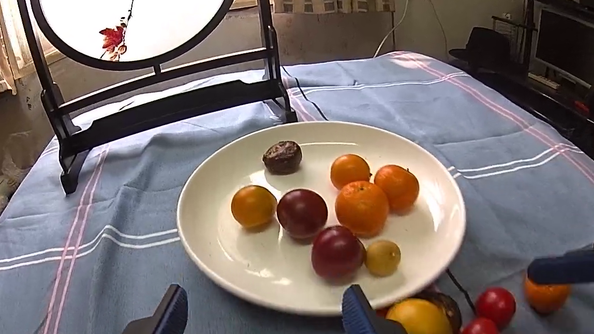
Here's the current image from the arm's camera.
Q1. If the camera focused exactly on the wrinkled dark fruit located at (282, 157), would the small yellowish fruit located at (382, 258) be blurred because it lies behind the focus or in front of the focus?
A1. in front of the focus

Q2. If the small yellowish fruit located at (382, 258) shifted slightly right in the frame, would the horizontal distance between the small yellowish fruit located at (382, 258) and the wrinkled dark fruit located at (282, 157) shrink?
A2. no

Q3. If the wrinkled dark fruit located at (282, 157) were shoved straight away from the small yellowish fruit located at (382, 258), which way would it slide in the camera's view, left or right?
A3. left

Q4. Is it false that the white plate located at (449, 203) sits right of the photo's centre?
A4. no

